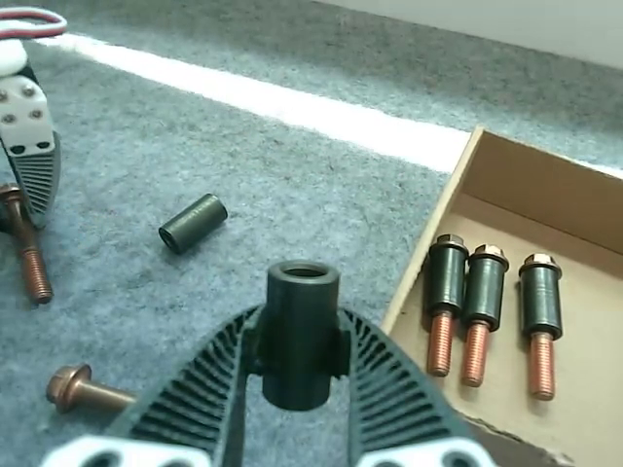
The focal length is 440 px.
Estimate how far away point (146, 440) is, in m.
0.08
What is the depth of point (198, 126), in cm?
30.0
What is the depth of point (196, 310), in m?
0.22
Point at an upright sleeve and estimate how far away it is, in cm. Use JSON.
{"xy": [303, 292], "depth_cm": 10.8}
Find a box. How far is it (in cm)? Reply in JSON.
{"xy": [546, 195], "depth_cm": 25.4}
